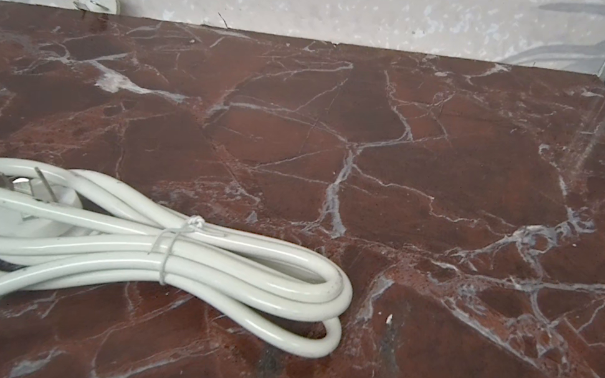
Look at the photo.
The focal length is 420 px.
Is it the spot at 52,255 or the spot at 503,261 that's farther from the camera?

The spot at 503,261 is more distant.

Which of these is closer to the viewer: the spot at 394,212 or the spot at 97,18?

Going with the spot at 394,212.

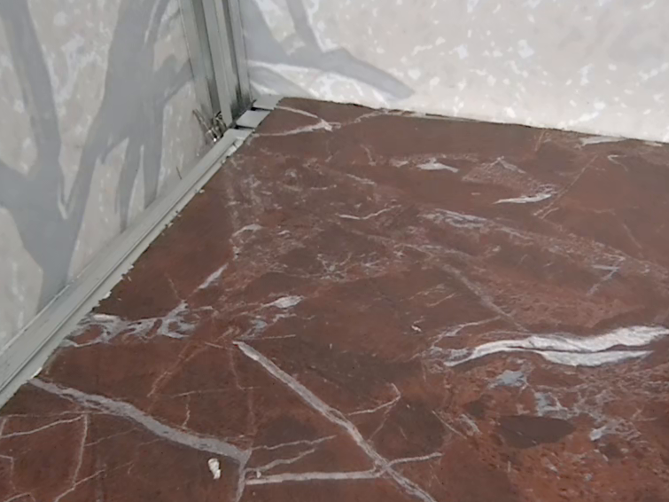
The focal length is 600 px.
Is it the spot at 392,342 or the spot at 317,493 that's farther from the camera?

The spot at 392,342 is more distant.

Which of these is closer to the viewer: the spot at 244,199 or the spot at 183,360?

Going with the spot at 183,360.

